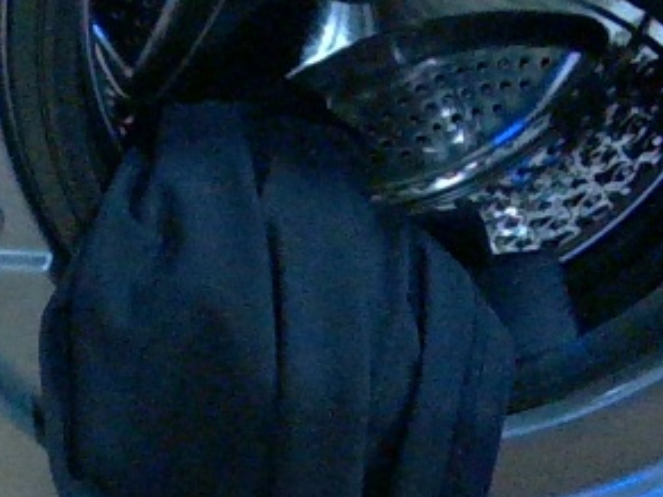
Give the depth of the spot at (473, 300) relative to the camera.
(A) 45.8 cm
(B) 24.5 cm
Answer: A
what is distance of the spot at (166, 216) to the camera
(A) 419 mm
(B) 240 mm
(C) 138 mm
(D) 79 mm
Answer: A
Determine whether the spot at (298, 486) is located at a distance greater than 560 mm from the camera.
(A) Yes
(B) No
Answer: B
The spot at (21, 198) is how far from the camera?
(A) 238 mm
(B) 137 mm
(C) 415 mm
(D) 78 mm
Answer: C
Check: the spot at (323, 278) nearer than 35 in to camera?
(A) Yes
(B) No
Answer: A
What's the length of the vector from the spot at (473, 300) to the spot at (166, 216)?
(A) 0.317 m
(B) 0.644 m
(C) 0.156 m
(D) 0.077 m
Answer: C
